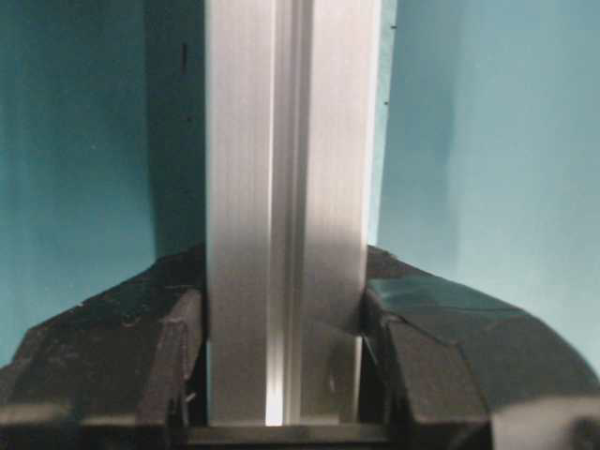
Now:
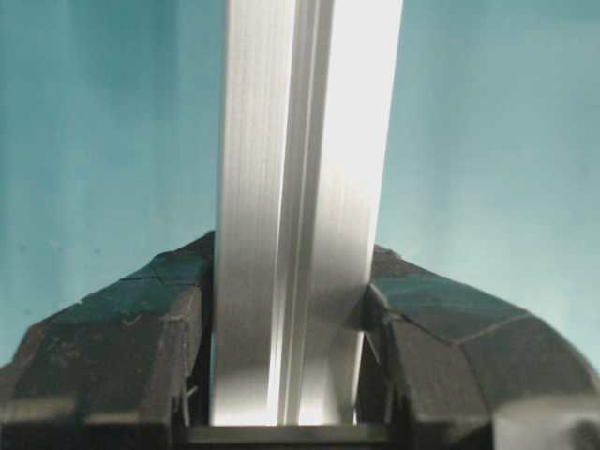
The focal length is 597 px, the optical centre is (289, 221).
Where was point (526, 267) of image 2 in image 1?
out of view
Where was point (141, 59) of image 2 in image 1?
out of view
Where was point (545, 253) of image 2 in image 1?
out of view
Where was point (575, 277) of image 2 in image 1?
out of view
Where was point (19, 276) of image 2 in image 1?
out of view
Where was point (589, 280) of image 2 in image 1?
out of view
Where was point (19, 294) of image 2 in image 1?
out of view
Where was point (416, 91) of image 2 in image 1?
[463, 154]
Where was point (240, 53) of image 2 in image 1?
moved
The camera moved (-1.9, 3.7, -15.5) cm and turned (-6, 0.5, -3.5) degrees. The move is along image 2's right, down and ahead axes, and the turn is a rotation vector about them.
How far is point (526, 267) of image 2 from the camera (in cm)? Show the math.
In image 1: out of view, so can't triangulate
Depth ≈ 34.9 cm
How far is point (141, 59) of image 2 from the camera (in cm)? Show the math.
In image 1: out of view, so can't triangulate
Depth ≈ 31.5 cm
